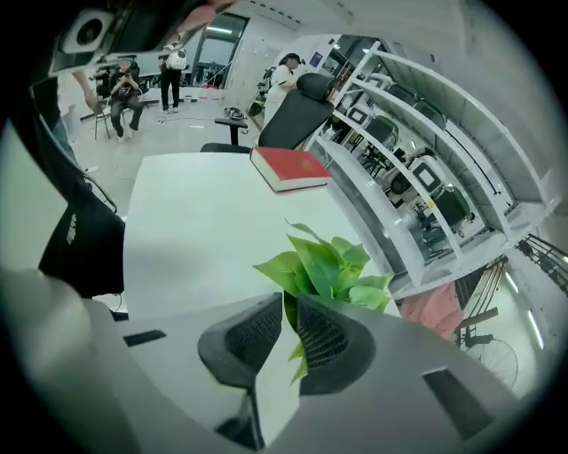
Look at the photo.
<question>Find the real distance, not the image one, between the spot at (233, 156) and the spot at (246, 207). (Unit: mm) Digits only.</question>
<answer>218</answer>
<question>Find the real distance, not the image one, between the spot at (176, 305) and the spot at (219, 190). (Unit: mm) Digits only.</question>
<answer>261</answer>
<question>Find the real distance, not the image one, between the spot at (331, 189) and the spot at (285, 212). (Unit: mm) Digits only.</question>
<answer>1786</answer>
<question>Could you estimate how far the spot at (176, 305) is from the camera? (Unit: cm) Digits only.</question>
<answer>15.6</answer>
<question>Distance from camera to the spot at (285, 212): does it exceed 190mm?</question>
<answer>Yep</answer>
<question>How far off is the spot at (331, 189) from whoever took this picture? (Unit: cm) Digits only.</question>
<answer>191.5</answer>
